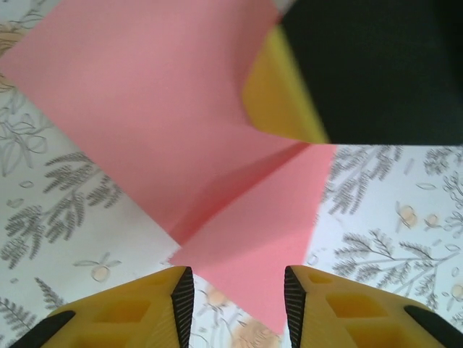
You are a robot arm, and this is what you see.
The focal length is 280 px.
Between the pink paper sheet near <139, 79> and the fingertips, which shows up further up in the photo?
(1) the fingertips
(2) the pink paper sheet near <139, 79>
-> (2)
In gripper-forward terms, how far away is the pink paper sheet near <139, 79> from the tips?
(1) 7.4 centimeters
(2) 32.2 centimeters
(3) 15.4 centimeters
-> (1)
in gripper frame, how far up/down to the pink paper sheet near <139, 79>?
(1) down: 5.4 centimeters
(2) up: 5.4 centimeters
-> (2)
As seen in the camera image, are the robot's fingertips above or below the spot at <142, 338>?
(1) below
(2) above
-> (2)
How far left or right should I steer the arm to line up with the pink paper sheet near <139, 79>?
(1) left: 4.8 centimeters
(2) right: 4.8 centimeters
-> (1)
